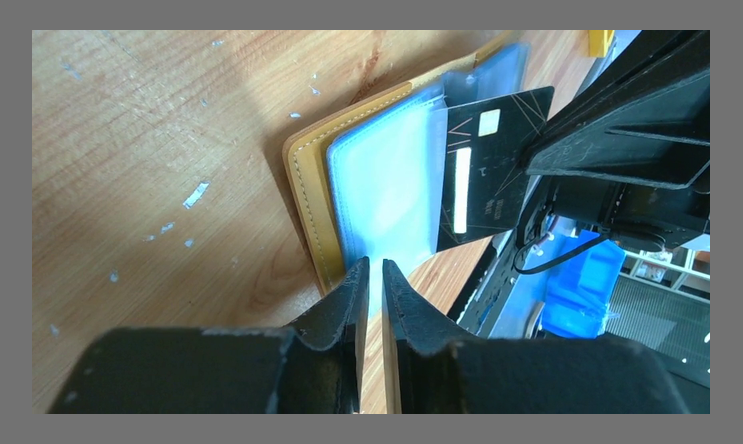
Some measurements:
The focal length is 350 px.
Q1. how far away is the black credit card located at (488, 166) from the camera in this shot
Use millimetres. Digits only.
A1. 158

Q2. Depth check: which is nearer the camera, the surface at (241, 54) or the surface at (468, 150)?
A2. surface at (241, 54)

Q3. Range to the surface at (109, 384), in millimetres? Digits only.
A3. 30

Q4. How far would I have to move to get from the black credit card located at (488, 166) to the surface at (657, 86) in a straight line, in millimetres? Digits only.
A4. 69

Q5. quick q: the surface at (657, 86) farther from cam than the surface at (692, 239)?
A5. No.

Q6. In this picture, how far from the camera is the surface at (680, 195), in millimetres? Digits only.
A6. 336

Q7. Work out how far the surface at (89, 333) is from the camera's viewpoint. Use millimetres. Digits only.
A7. 80

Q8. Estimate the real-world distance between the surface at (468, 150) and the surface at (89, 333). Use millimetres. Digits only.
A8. 139

